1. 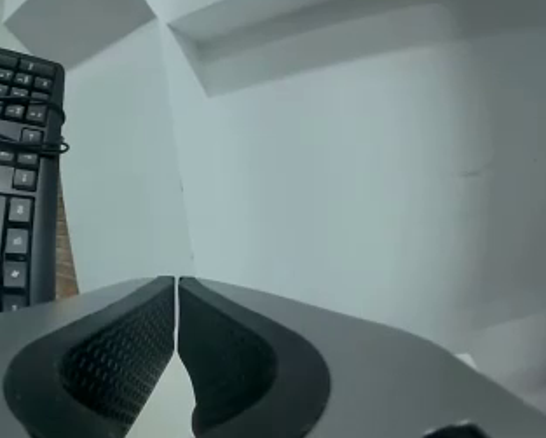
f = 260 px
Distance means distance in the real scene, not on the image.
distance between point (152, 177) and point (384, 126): 49.5 centimetres
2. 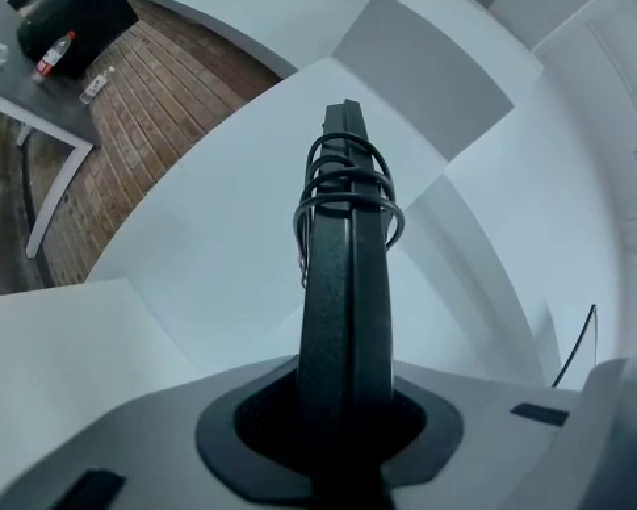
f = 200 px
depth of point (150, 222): 34.6 centimetres
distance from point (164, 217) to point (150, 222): 4.0 centimetres
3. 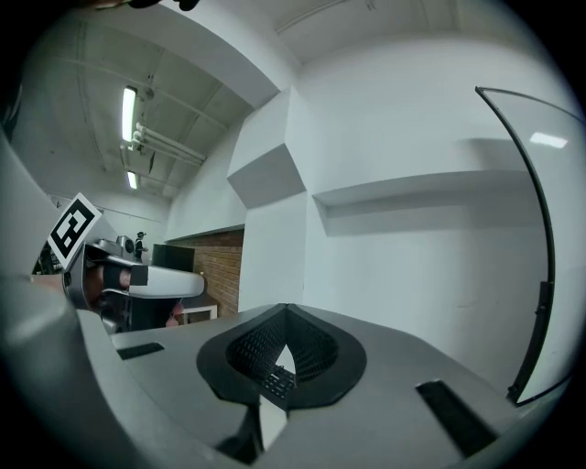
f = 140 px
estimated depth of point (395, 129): 37.3 centimetres
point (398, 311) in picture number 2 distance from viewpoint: 55.0 centimetres
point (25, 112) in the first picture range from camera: 15.4 centimetres
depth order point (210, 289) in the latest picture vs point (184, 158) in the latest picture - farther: Point (184, 158) in the latest picture
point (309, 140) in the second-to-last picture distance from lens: 36.9 centimetres
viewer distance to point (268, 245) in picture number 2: 35.7 centimetres
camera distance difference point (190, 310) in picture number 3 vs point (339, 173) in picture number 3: 41.4 centimetres
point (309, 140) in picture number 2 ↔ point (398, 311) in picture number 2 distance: 50.2 centimetres
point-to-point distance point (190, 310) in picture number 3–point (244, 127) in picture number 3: 141.6 centimetres
